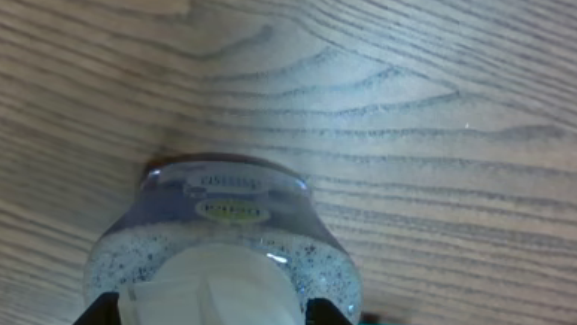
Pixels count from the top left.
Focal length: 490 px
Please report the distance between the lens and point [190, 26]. 0.221m or so.
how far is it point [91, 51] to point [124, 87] Looks like 0.023m.
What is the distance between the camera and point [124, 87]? Estimated at 0.222m.
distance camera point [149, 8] Maybe 0.217m.
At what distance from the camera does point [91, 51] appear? I'd say 0.217m.
